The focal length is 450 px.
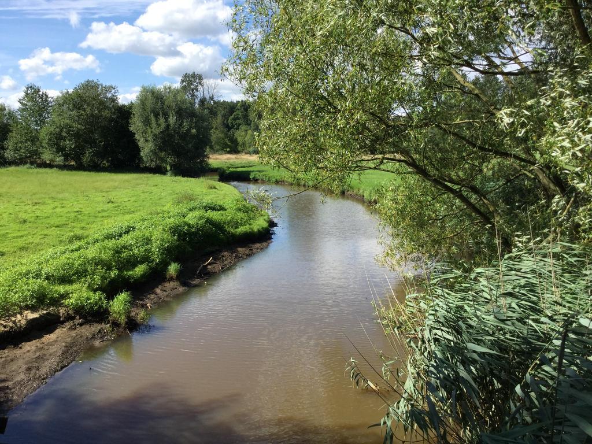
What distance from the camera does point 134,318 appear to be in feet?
42.9

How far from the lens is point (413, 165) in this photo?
364 inches

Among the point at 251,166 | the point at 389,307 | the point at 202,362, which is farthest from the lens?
the point at 251,166

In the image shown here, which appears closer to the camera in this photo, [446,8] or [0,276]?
[446,8]

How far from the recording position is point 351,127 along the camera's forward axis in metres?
7.89

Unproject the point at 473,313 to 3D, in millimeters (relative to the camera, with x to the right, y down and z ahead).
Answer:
(2423, 1241, 6191)

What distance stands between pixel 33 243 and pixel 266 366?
1142 centimetres

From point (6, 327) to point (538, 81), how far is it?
13.1m

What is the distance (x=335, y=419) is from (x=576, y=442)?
221 inches

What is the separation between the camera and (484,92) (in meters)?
10.6

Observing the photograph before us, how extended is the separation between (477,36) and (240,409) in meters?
8.58

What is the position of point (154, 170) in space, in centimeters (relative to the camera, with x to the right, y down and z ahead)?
(-1658, -598, 5306)

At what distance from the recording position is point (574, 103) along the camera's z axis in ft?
20.2

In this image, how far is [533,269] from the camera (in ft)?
23.9

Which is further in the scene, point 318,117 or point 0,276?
point 0,276

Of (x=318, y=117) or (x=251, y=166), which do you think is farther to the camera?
(x=251, y=166)

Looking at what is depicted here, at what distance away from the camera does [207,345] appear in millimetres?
11820

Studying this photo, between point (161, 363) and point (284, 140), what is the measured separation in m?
6.12

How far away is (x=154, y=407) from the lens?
9.00 m

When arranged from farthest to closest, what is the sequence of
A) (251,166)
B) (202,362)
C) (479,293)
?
(251,166) → (202,362) → (479,293)

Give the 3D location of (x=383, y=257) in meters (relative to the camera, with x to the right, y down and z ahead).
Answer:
(2.76, 1.13, 14.41)

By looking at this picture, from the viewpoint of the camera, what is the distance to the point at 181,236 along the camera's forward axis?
62.7 feet

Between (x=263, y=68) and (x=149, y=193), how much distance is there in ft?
82.7
